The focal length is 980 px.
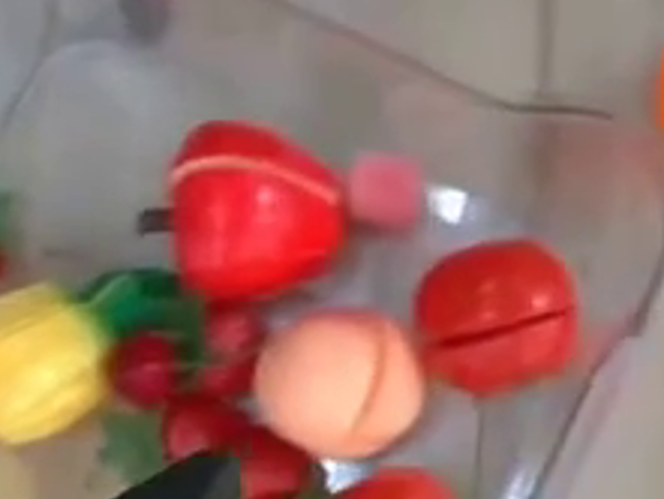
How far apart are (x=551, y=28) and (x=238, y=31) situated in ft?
0.39

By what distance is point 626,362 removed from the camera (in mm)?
338

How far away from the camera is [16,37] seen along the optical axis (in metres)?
0.41

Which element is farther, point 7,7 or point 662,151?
point 7,7

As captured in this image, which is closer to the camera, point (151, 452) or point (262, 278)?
point (262, 278)

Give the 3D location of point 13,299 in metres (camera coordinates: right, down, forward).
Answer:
(-0.103, 0.017, 0.340)

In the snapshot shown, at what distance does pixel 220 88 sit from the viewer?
1.270 feet

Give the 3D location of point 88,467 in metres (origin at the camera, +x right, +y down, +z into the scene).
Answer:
(-0.085, 0.078, 0.361)

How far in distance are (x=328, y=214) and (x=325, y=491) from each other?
9.2 cm

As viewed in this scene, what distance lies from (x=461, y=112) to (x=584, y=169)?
51 millimetres

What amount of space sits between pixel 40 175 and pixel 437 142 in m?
0.15

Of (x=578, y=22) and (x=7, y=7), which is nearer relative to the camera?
(x=578, y=22)

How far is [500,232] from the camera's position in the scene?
0.36 metres

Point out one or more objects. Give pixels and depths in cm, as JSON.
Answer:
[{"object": "yellow fruit", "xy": [25, 362], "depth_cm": 32.5}, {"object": "red apple", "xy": [256, 211], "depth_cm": 32.0}]

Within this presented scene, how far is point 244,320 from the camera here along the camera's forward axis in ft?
1.09

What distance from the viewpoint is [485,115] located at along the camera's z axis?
0.37 m

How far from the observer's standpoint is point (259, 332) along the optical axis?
336mm

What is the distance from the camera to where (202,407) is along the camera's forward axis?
0.33 m
